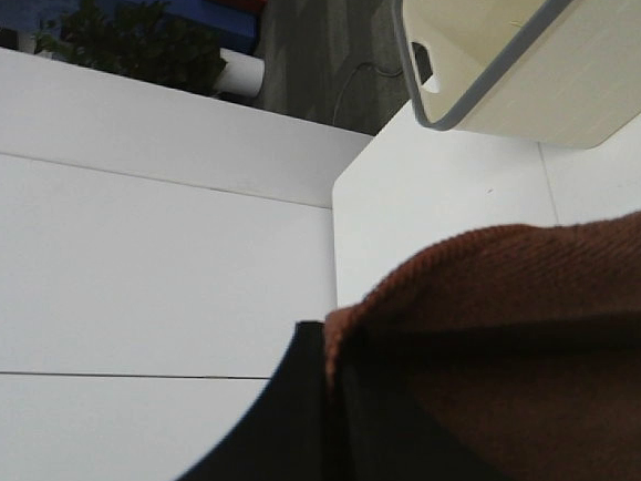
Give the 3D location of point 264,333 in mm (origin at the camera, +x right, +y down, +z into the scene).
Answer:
(-111, 182, 1087)

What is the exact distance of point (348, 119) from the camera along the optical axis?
3.037m

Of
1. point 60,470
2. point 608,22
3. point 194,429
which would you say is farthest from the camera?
point 194,429

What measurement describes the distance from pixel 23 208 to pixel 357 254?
63.6 centimetres

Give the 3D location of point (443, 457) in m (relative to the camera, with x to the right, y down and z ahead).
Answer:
(0.015, 0.027, 0.070)

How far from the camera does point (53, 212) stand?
1039mm

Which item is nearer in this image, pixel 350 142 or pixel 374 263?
pixel 374 263

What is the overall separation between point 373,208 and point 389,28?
1922 mm

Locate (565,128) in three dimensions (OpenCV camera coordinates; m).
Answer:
(0.255, -0.117, 0.568)

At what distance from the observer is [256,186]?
1272 mm

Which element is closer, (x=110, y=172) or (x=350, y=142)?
(x=110, y=172)

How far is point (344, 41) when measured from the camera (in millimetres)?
3191

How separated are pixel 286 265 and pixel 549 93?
2.482 ft

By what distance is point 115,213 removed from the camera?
1.090 m

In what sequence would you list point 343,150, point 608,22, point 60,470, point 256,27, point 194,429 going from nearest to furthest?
point 608,22
point 60,470
point 194,429
point 343,150
point 256,27

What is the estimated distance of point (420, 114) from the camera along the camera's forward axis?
583 mm

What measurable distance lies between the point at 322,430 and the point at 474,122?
0.505 m

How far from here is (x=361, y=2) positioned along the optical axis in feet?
9.994

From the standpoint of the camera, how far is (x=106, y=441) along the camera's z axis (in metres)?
0.890

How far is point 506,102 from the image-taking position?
521mm

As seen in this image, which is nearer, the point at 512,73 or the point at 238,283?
the point at 512,73

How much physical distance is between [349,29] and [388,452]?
334.1 centimetres

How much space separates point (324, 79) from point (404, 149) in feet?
8.402
